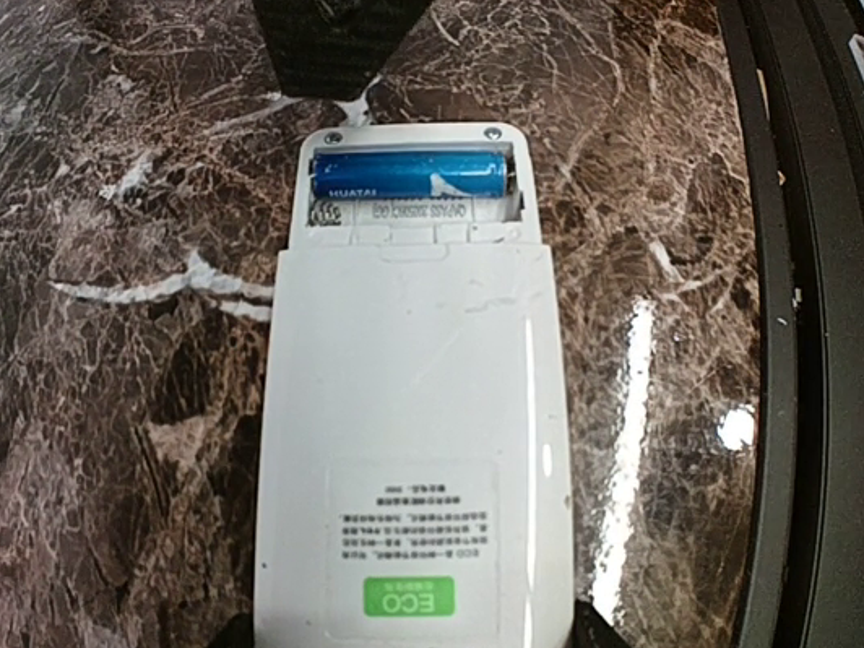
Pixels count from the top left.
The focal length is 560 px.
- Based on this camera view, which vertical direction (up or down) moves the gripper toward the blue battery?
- Up.
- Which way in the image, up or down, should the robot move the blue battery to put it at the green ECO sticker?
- Down.
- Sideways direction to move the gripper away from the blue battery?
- Right.
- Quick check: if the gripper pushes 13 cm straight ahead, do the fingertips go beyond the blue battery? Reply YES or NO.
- YES.
